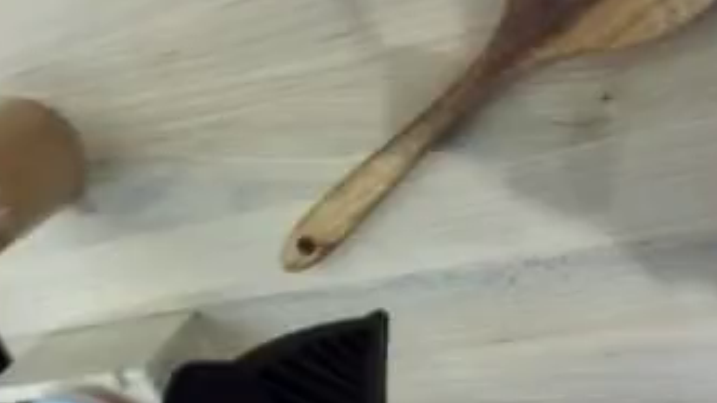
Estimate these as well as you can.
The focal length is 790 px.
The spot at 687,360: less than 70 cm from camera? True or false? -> True
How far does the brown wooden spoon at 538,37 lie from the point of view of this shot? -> 29.6 cm
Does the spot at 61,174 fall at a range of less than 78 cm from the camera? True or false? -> True
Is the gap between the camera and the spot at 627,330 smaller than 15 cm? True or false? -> False
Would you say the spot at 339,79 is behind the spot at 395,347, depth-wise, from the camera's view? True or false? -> False
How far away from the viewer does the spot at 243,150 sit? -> 37.2 cm
